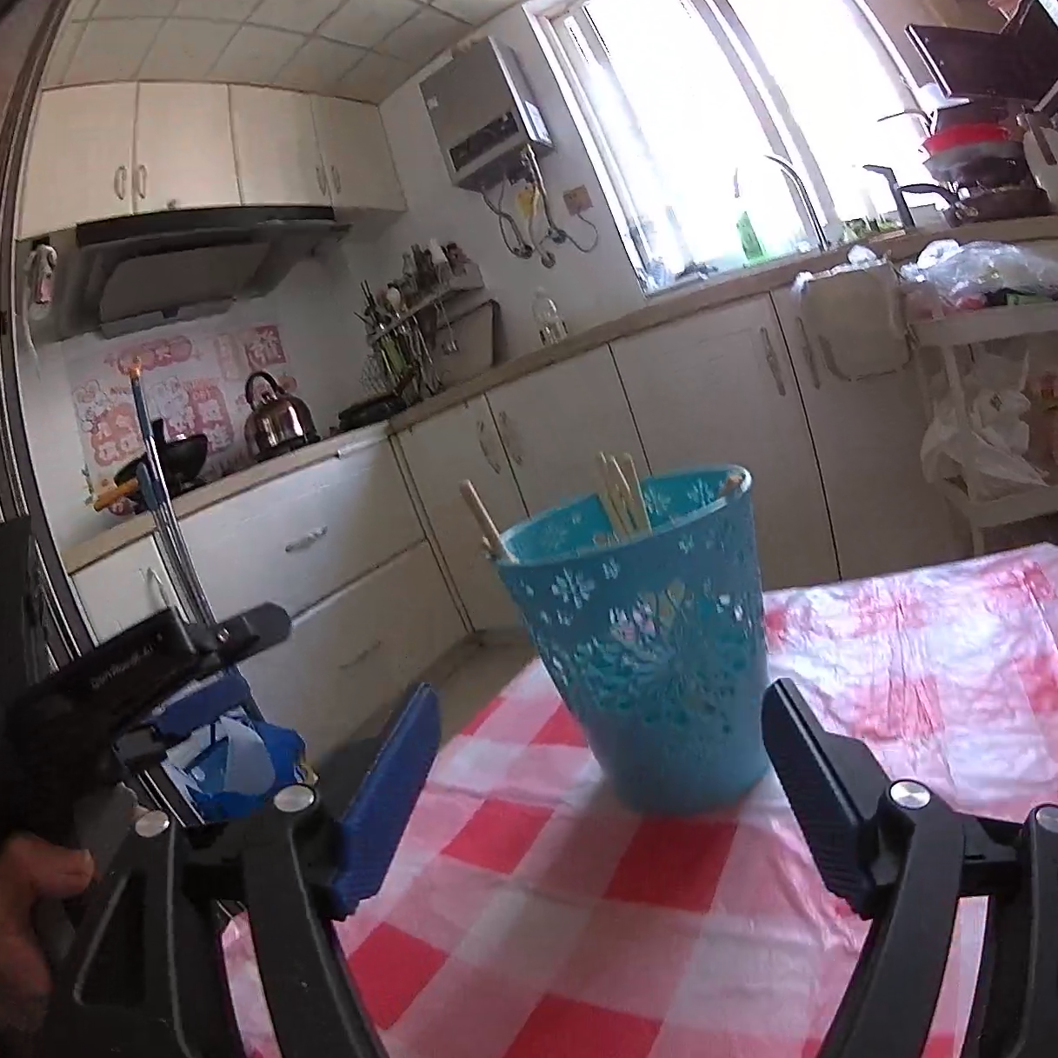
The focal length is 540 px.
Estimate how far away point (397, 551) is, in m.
1.462
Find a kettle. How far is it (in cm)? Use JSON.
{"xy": [282, 422], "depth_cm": 139.0}
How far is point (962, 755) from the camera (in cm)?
21.6
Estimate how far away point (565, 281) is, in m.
1.612
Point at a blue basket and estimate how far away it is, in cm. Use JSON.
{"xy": [648, 638], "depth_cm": 21.8}
